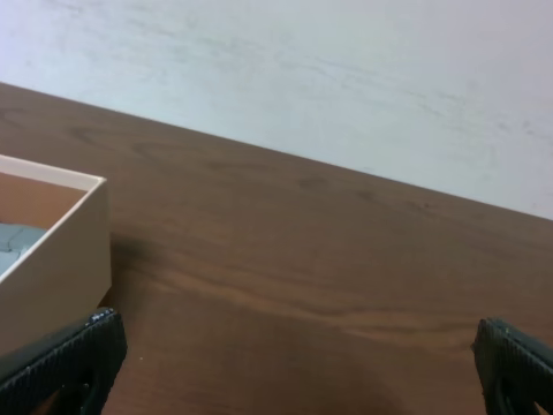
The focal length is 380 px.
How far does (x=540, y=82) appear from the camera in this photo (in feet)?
1.678

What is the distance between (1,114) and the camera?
1.738 feet

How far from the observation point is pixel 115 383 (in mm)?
248

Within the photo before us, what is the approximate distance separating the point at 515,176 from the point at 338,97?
0.318 m

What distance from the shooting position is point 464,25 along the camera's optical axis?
0.491 metres

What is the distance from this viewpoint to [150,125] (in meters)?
0.601

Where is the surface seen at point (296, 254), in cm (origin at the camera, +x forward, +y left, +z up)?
(39.8, -2.2, -5.0)

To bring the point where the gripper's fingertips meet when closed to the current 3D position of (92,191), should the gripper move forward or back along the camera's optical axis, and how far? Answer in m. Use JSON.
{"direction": "forward", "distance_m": 0.158}

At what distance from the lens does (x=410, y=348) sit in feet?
1.040

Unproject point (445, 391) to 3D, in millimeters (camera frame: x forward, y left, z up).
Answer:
(288, -134, -145)

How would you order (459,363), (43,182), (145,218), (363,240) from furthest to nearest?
(363,240)
(145,218)
(459,363)
(43,182)

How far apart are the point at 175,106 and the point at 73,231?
0.407 meters

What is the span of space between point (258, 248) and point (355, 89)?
301 millimetres

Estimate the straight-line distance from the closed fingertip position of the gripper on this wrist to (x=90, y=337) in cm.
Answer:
4.8

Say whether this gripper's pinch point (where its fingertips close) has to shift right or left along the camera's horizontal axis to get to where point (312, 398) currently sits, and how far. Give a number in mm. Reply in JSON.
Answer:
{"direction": "right", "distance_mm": 21}

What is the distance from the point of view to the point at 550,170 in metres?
0.571

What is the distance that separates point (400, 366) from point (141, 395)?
19.6 cm

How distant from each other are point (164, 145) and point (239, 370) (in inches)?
14.64

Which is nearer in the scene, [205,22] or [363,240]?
[363,240]

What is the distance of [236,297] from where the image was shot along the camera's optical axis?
33.1cm

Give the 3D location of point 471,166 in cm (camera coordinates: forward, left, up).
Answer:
(58.4, -31.5, 6.6)

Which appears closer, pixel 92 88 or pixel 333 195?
pixel 333 195

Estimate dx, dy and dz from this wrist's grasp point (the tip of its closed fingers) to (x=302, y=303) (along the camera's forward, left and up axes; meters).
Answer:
(0.244, -0.019, -0.053)

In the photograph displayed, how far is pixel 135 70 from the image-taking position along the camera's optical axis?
0.582 metres

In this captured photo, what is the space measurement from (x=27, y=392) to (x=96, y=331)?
0.072 feet

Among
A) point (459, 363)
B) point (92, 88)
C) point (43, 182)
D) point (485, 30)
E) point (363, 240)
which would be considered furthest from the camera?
point (92, 88)

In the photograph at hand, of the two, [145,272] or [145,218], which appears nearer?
[145,272]
